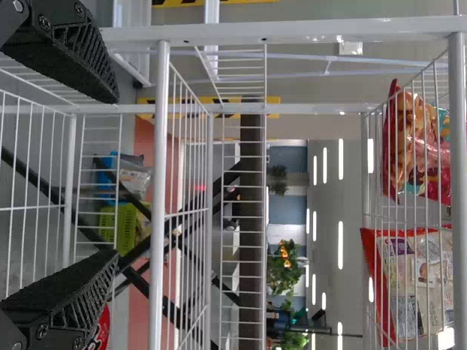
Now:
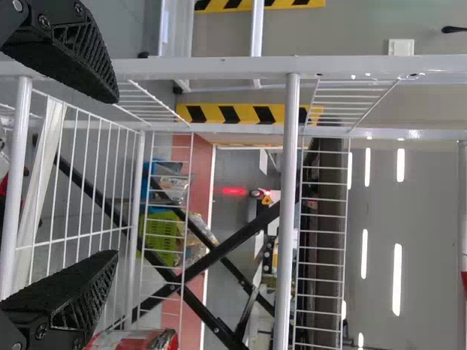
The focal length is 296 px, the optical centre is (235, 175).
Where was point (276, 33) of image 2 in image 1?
hidden
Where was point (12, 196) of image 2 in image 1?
out of view
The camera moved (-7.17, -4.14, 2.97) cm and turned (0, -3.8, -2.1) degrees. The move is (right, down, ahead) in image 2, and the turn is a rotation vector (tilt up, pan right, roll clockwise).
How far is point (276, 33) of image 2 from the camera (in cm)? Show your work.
Match in image 1: hidden, so can't triangulate
Estimated depth ~ 157.8 cm
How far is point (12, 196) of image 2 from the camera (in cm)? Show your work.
Match in image 1: out of view, so can't triangulate
Estimated depth ~ 27.3 cm
